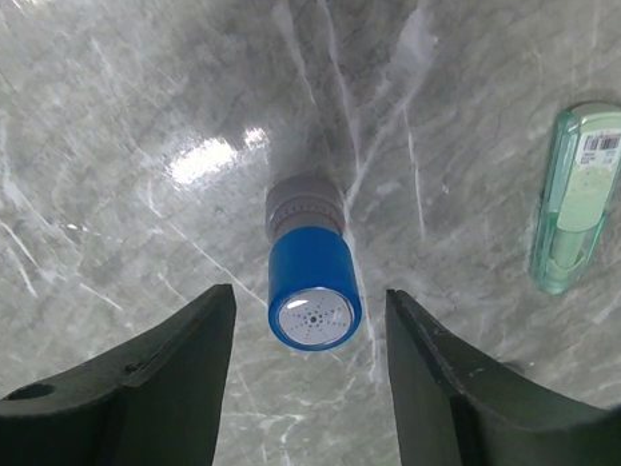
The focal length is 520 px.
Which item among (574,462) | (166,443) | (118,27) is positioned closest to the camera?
(574,462)

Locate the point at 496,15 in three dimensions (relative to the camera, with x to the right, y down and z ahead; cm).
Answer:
(6.2, -7.2, 17.0)

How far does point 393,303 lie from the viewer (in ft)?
0.436

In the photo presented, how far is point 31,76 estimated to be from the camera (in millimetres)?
171

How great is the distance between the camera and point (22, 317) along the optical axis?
0.224 metres

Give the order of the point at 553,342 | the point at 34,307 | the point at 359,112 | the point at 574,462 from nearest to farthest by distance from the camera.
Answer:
the point at 574,462
the point at 359,112
the point at 34,307
the point at 553,342

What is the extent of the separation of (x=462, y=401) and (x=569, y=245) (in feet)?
0.541

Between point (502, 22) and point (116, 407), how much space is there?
0.542 feet

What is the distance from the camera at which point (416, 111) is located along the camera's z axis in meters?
0.187

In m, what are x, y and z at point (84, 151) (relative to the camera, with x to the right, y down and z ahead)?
(-0.079, -0.029, 0.186)

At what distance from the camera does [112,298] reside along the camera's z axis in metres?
0.222

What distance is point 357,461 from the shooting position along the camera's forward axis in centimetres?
30.2

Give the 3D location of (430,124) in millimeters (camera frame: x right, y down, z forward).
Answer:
(44, -40, 190)

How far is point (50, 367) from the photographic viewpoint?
9.50 inches

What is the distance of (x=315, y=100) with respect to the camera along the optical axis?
0.182 meters

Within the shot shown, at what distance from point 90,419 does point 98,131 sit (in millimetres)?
141

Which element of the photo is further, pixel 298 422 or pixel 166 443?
pixel 298 422

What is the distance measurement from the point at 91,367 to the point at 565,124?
0.172 meters

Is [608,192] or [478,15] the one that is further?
[608,192]

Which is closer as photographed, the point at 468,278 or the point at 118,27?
the point at 118,27

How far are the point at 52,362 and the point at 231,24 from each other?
6.73 inches

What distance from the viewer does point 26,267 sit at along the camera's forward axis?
0.210 metres

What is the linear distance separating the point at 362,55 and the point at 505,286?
0.126 m
